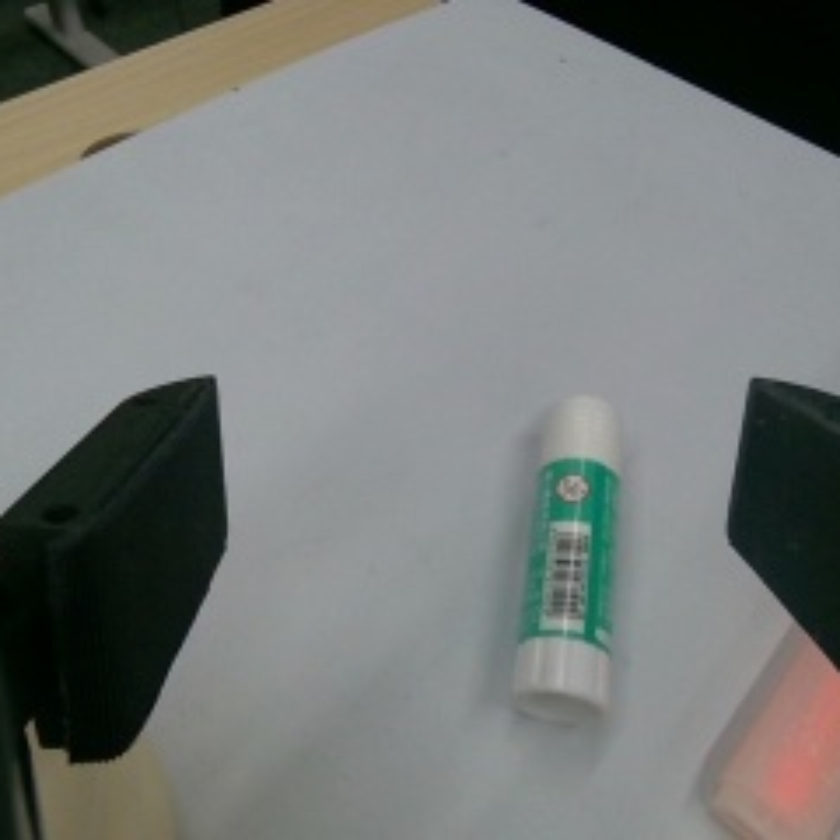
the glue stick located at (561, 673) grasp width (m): 0.022
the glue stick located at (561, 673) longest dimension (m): 0.097
